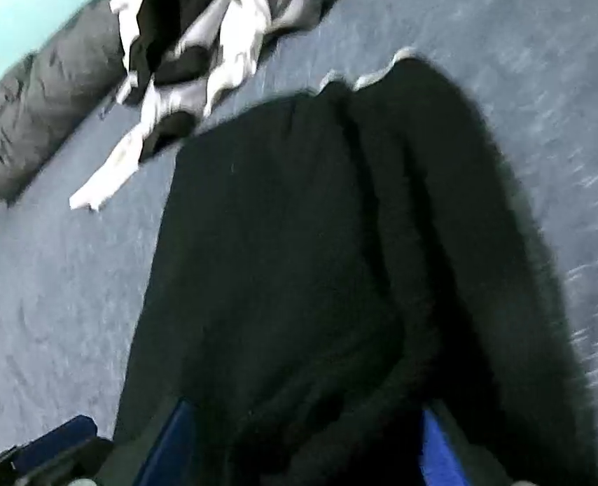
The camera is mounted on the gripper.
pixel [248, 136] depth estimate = 0.283 m
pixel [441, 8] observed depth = 0.315 m
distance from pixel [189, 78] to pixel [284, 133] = 0.277 m
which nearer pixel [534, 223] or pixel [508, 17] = pixel [534, 223]
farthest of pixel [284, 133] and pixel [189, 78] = pixel [189, 78]
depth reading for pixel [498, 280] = 0.158 m
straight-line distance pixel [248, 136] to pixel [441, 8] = 0.205 m
